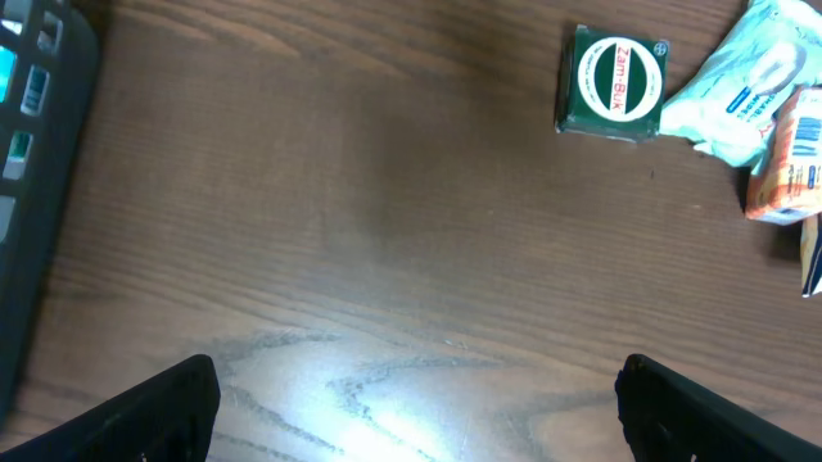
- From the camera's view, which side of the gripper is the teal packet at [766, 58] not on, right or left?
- Left
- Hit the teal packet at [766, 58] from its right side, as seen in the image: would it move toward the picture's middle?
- Yes
